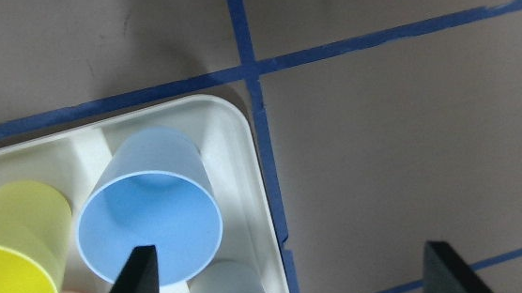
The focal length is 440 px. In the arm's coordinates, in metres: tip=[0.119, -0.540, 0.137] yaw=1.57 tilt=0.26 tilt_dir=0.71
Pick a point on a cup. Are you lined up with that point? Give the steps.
Cup: at (152, 198)
Where the gripper would land: (237, 118)
Error right in the picture ≈ -0.061 m
Error up in the picture ≈ -0.053 m
Picture right, in the arm's axes = (cos(yaw), sin(yaw)) = (cos(1.57), sin(1.57)) = (0.001, 1.000)
Picture up, in the arm's axes = (-sin(yaw), cos(yaw)) = (-1.000, 0.001)
Move = error right × picture right + error up × picture up = -0.061 × (0.001, 1.000) + (-0.053) × (-1.000, 0.001) = (0.053, -0.061) m
Goal = tip + move = (0.119, -0.540) + (0.053, -0.061) = (0.172, -0.601) m
Length of the move = √(0.053² + (-0.061)²) = 0.081 m
Lined up (within 0.02 m)? 0.081 ≥ 0.02, so no
